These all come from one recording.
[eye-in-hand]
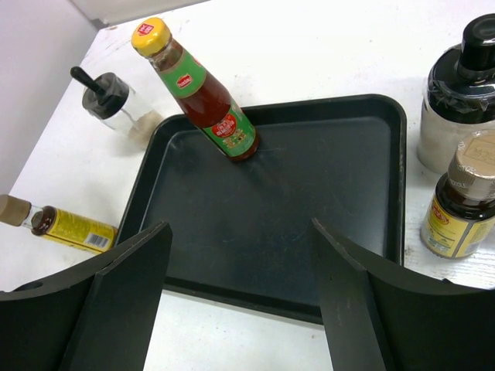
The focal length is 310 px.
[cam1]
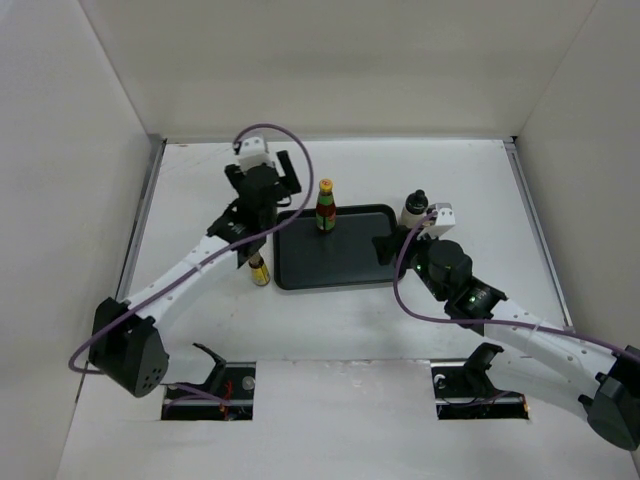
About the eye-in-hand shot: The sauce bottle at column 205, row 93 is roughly 4.4 centimetres across.
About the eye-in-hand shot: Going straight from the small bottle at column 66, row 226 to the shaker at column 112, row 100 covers 17.0 centimetres.
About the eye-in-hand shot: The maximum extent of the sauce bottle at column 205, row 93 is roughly 18.8 centimetres.
